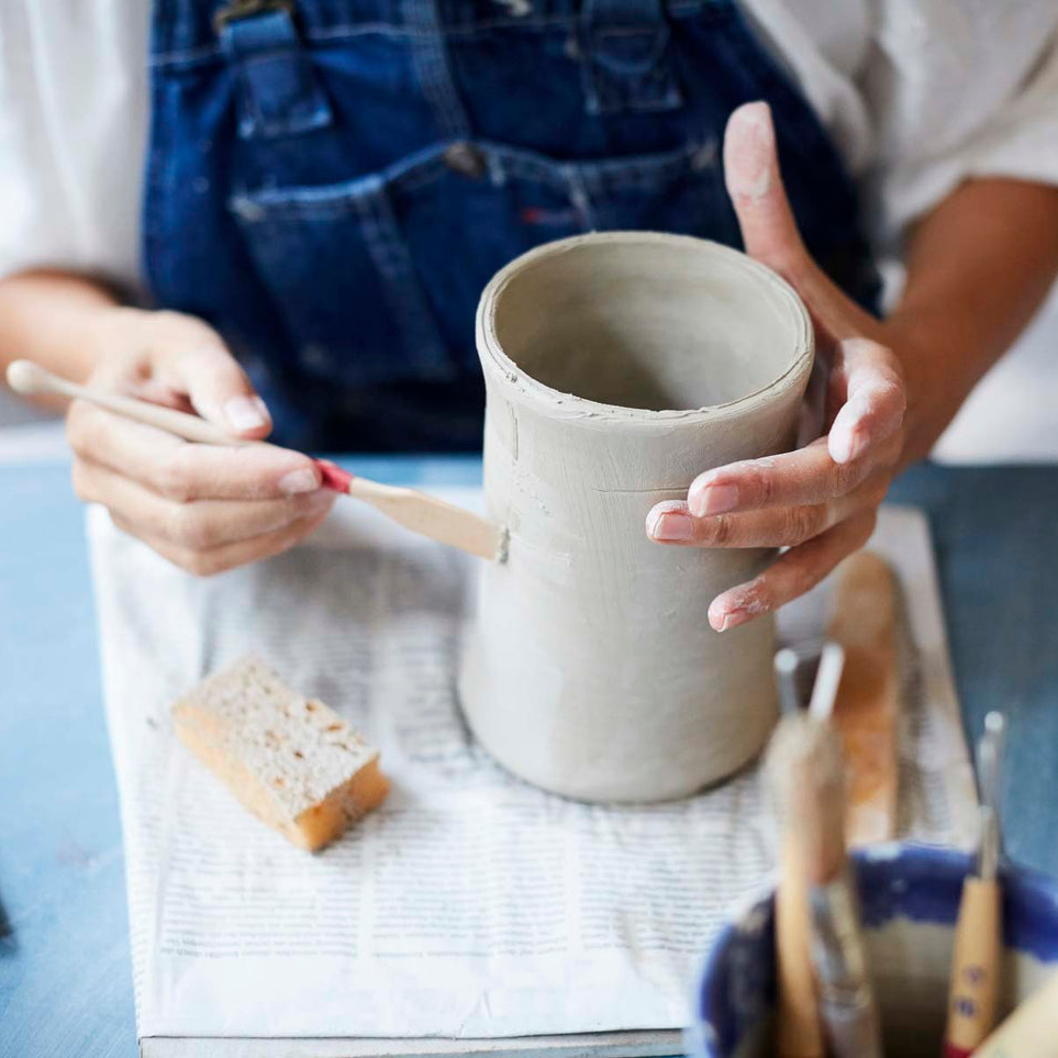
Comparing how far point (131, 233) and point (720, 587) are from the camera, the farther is point (131, 233).
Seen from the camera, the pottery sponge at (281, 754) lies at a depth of 69.1 cm.
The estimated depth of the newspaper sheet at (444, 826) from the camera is 70.4 cm.
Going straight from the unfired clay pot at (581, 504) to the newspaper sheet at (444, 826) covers 15.6 cm.
